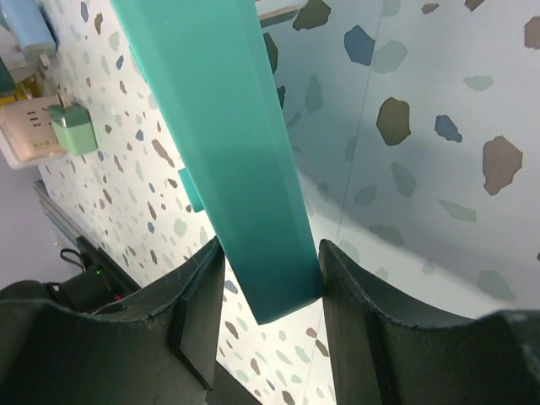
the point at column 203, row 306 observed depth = 9.7 cm
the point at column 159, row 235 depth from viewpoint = 33.7 cm
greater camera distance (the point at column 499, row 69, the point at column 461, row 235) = The point at column 461, row 235
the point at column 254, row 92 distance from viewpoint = 10.3 cm
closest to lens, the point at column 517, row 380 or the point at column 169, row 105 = The point at column 517, row 380
